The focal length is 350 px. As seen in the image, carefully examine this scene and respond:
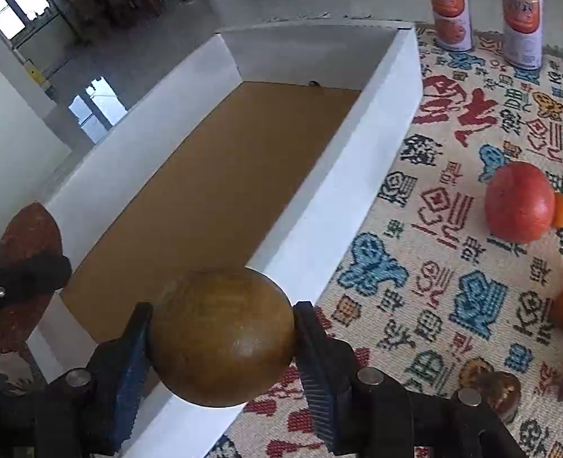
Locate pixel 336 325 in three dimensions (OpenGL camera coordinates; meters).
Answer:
(0.046, -0.077, -0.271)

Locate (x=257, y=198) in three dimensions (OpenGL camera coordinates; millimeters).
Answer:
(-26, 33, -374)

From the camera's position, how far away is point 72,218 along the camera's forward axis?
0.377 meters

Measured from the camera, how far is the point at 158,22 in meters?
3.085

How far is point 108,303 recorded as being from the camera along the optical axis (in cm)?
35.1

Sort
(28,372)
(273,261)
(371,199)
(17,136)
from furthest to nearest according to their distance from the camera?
(17,136) > (28,372) > (371,199) > (273,261)

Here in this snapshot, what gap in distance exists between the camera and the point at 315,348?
9.0cm

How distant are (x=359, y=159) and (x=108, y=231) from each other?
33.5 centimetres

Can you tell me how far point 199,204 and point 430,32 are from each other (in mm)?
466

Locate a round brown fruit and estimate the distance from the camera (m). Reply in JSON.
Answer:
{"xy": [223, 336], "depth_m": 0.092}

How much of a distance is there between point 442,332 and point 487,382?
5.8 cm

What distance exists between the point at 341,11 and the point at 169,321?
2.258 metres

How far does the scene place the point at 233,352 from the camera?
0.092 m

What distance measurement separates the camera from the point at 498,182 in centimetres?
24.2

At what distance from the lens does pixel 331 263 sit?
288 millimetres

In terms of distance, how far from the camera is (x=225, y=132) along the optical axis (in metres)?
0.464

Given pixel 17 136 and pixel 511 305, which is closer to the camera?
pixel 511 305

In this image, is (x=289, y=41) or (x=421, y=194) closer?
(x=421, y=194)
